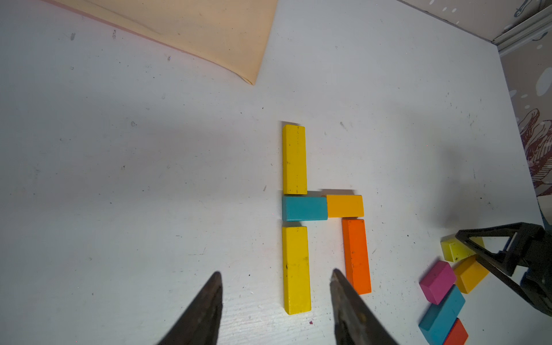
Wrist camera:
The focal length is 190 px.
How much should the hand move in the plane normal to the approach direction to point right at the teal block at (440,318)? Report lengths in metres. Right 0.244 m, down 0.224 m
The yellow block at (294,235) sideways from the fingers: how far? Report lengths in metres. Right 0.024 m
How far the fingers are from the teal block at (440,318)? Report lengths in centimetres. Roughly 34.6 cm
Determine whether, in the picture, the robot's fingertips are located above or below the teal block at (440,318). Above
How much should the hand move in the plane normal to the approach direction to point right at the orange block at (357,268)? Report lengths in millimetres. Right 110 mm, down 139 mm
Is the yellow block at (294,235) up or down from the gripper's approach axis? Down
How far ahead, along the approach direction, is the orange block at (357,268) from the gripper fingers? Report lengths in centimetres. Roughly 11.1 cm
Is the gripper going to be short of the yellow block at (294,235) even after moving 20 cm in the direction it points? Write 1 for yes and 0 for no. 0
